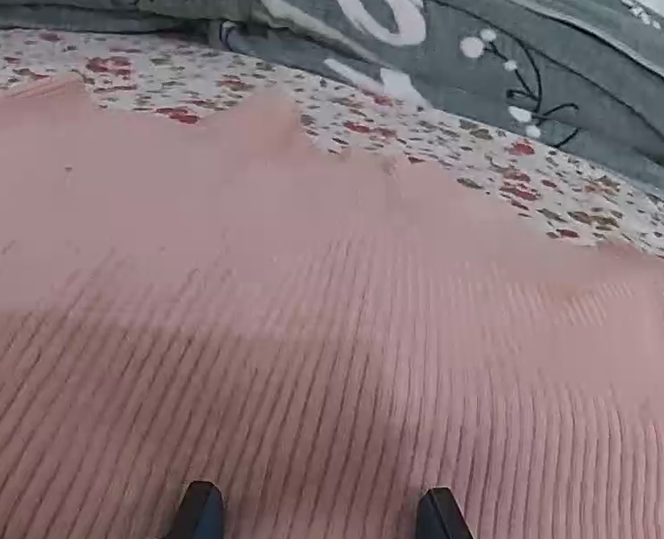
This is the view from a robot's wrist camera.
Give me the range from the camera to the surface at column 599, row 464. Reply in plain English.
It's roughly 12.0 centimeters from the lens.
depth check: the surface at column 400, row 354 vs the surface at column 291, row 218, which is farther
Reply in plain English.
Probably the surface at column 291, row 218.
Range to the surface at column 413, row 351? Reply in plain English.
14.2 centimeters, roughly.
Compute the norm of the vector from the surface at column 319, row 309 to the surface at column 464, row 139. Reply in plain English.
I'd say 35.6 centimeters.
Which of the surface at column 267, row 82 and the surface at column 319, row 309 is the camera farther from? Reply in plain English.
The surface at column 267, row 82 is farther.
